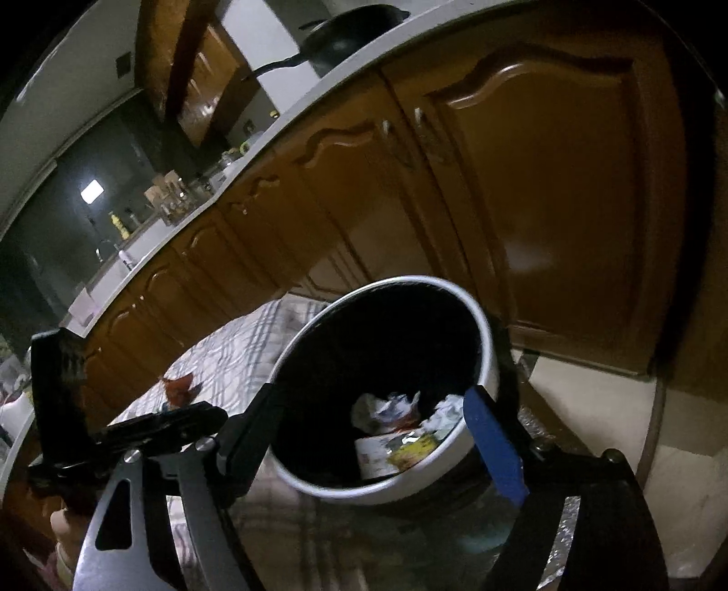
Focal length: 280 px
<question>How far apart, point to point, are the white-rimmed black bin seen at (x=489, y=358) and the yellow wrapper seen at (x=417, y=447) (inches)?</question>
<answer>About 5.2 inches apart.</answer>
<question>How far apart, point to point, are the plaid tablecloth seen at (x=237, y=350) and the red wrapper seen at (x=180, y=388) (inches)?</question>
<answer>About 4.7 inches apart.</answer>
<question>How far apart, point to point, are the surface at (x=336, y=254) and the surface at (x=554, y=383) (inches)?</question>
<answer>About 30.4 inches apart.</answer>
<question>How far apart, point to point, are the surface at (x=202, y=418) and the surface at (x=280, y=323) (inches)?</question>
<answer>About 10.0 inches apart.</answer>
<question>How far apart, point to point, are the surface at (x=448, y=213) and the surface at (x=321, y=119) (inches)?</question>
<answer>About 13.5 inches apart.</answer>
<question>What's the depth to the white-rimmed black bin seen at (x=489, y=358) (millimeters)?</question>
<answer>Roughly 155 millimeters from the viewpoint.</answer>
